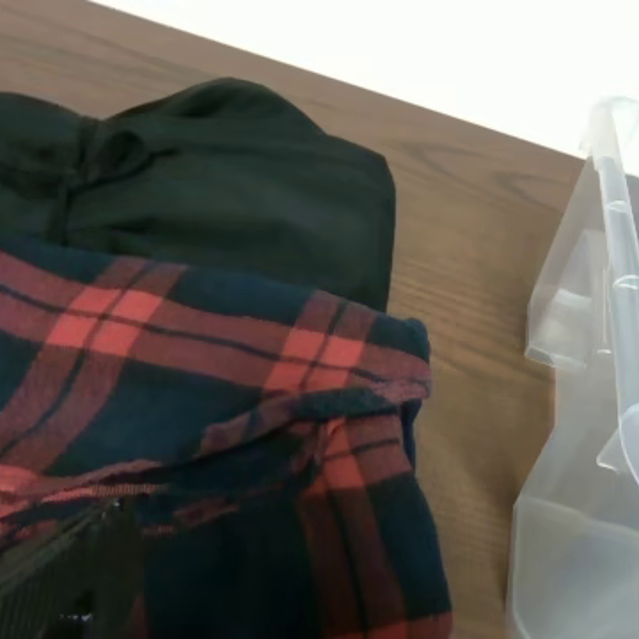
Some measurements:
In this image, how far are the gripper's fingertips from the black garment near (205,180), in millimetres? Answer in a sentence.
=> The separation between the fingertips and the black garment near (205,180) measures 262 mm.
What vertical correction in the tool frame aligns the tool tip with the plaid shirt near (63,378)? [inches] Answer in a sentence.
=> The TCP, moving up or down in gripper coordinates to center on the plaid shirt near (63,378), needs to go 1.5 in down.
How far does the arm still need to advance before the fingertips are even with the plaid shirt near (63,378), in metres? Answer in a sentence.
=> Counting only the direction the gripper points, the plaid shirt near (63,378) is ahead of the jaw tips by 0.104 m.
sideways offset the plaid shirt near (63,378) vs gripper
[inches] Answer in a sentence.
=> Taken left-right from the claw, the plaid shirt near (63,378) is located 4.8 in to the left.
